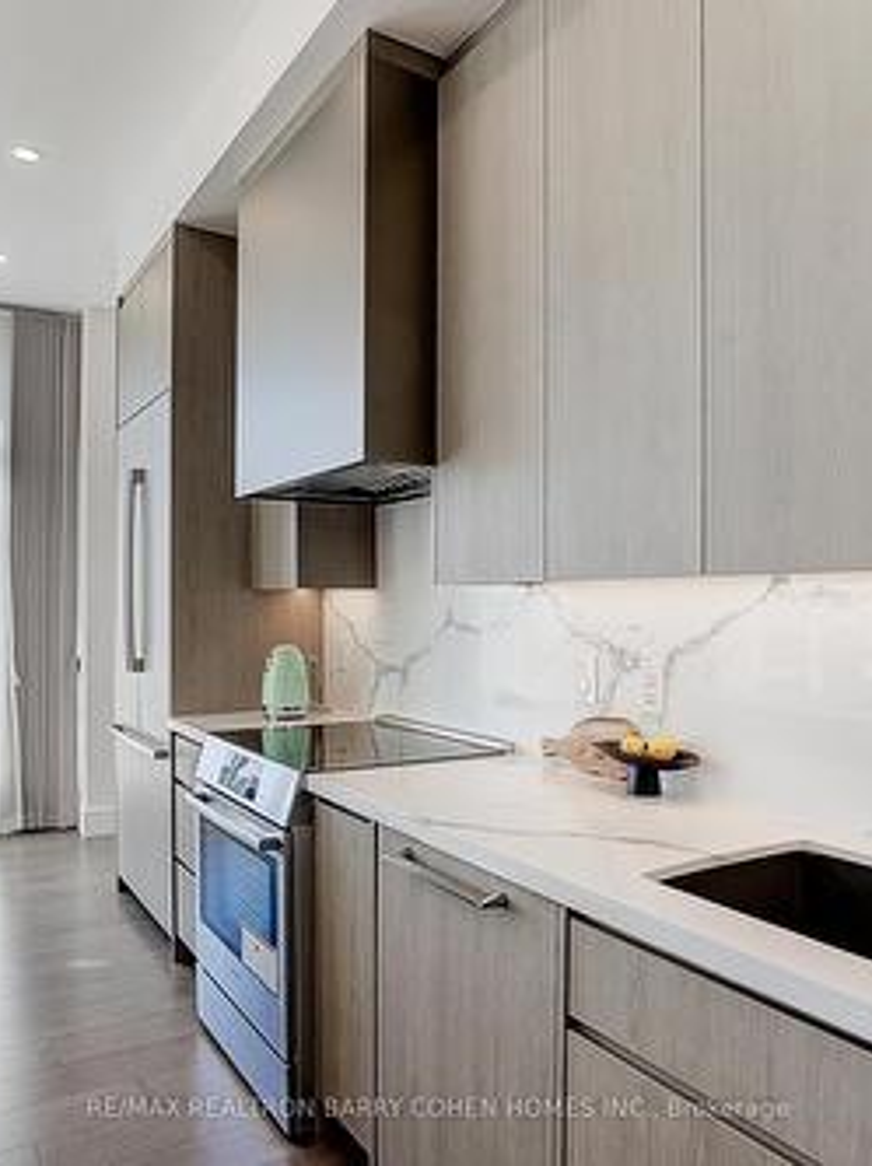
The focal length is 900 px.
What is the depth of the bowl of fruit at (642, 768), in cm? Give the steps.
Endpoints: (604, 754), (697, 754)
True span ≈ 20.4 cm
Span in pixels = 697 - 604 = 93 px
Distance from the camera = focal length × true span / span in pixels = 900 × 20.4 / 93 = 197.4 cm
